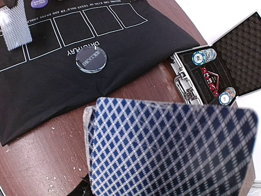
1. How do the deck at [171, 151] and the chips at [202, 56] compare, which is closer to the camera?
the deck
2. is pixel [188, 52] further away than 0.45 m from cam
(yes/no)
no
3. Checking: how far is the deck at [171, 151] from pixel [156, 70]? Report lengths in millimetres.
283 mm
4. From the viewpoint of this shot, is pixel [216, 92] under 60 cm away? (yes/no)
yes
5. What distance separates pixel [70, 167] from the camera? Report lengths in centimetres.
19.4 cm
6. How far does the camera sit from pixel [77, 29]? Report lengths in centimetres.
26.7 cm
